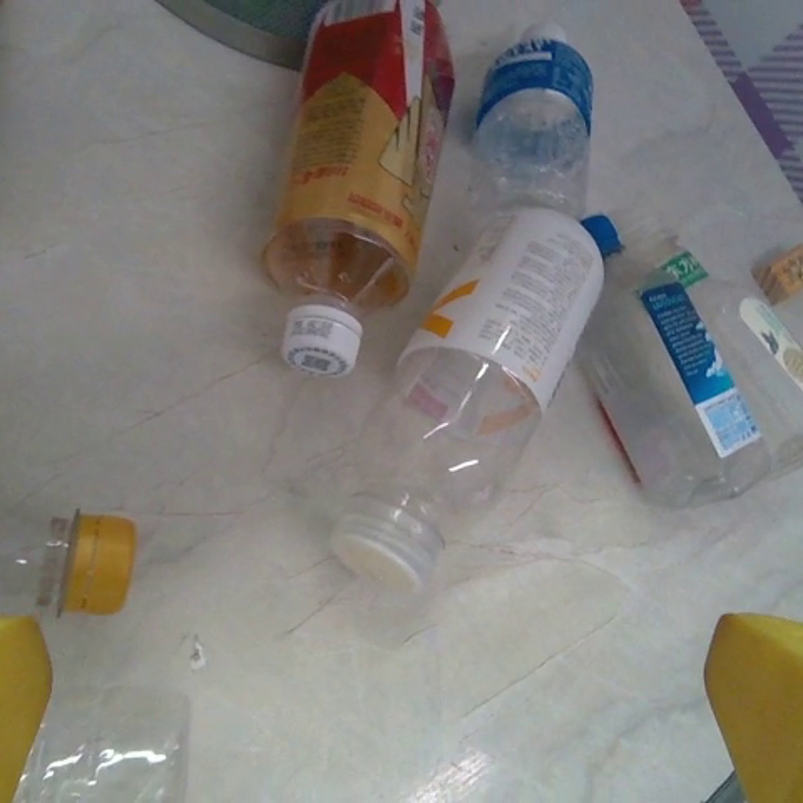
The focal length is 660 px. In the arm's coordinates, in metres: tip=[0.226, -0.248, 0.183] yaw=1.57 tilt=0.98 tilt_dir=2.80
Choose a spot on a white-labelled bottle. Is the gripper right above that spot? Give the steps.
White-labelled bottle: at (442, 442)
Spot straight below the gripper: (165, 689)
Error right in the image ≈ 0.083 m
Error up in the image ≈ 0.087 m
Image right, in the arm's axes = (cos(yaw), sin(yaw)) = (cos(1.57), sin(1.57)) = (0.001, 1.000)
Image up, in the arm's axes = (-sin(yaw), cos(yaw)) = (-1.000, 0.001)
Move = error right * image right + error up * image up = 0.083 * (0.001, 1.000) + 0.087 * (-1.000, 0.001) = (-0.087, 0.083) m
Target = tip + move = (0.226, -0.248) + (-0.087, 0.083) = (0.139, -0.165) m
Length of the move = sqrt((-0.087)^2 + 0.083^2) = 0.120 m
Lined up (within 0.02 m)? 0.120 >= 0.02, so no
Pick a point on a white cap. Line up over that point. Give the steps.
White cap: at (323, 335)
Spot straight below the gripper: (165, 689)
Error right in the image ≈ 0.035 m
Error up in the image ≈ 0.124 m
Image right, in the arm's axes = (cos(yaw), sin(yaw)) = (cos(1.57), sin(1.57)) = (0.001, 1.000)
Image up, in the arm's axes = (-sin(yaw), cos(yaw)) = (-1.000, 0.001)
Move = error right * image right + error up * image up = 0.035 * (0.001, 1.000) + 0.124 * (-1.000, 0.001) = (-0.124, 0.035) m
Target = tip + move = (0.226, -0.248) + (-0.124, 0.035) = (0.102, -0.213) m
Length of the move = sqrt((-0.124)^2 + 0.035^2) = 0.129 m
Lined up to begin with (within 0.02 m)? 0.129 >= 0.02, so no
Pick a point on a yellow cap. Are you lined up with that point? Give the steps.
Yellow cap: at (104, 552)
Spot straight below the gripper: (165, 689)
Error right in the image ≈ -0.030 m
Error up in the image ≈ 0.036 m
Image right, in the arm's axes = (cos(yaw), sin(yaw)) = (cos(1.57), sin(1.57)) = (0.001, 1.000)
Image up, in the arm's axes = (-sin(yaw), cos(yaw)) = (-1.000, 0.001)
Move = error right * image right + error up * image up = -0.030 * (0.001, 1.000) + 0.036 * (-1.000, 0.001) = (-0.036, -0.030) m
Target = tip + move = (0.226, -0.248) + (-0.036, -0.030) = (0.190, -0.278) m
Length of the move = sqrt((-0.036)^2 + (-0.030)^2) = 0.047 m
Lined up (within 0.02 m)? 0.047 >= 0.02, so no
